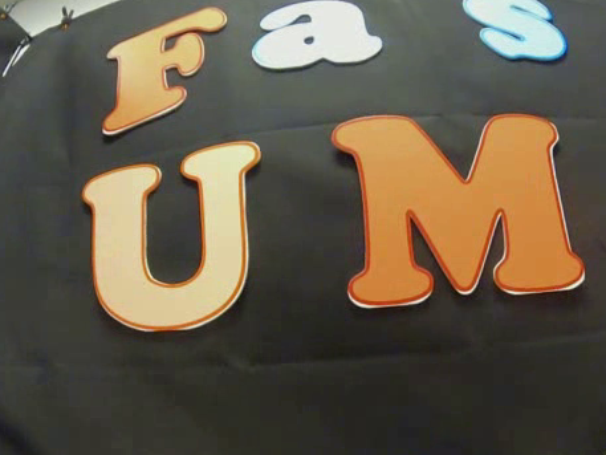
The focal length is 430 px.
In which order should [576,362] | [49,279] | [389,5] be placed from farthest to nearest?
[389,5] → [49,279] → [576,362]

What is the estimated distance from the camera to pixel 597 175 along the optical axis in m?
0.57

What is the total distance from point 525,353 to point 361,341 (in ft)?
0.81

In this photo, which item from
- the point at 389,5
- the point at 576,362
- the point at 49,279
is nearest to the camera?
the point at 576,362

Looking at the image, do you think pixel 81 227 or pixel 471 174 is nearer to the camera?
pixel 471 174

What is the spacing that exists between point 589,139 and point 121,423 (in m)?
0.94

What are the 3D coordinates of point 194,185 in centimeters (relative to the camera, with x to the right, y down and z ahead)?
(-17.3, -8.1, 66.6)

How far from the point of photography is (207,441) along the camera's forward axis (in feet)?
1.79

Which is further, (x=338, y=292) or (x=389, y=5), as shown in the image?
(x=389, y=5)

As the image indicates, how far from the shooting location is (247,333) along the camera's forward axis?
58.7cm

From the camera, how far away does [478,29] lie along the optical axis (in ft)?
2.25

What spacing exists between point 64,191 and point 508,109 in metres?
0.79

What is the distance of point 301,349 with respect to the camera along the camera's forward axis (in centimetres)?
57.0

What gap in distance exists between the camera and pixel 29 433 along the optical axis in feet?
1.76

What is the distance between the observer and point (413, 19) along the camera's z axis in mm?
709

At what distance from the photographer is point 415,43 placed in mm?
689

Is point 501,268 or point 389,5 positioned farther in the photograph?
point 389,5

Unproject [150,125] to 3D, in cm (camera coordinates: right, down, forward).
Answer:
(-27.0, -21.9, 72.0)

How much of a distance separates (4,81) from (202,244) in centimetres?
75.3

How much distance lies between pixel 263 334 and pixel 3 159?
0.67 metres

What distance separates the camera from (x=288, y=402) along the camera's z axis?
55.3 centimetres

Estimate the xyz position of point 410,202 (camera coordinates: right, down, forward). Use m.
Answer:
(0.152, -0.044, 0.593)

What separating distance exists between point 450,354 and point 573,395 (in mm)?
217
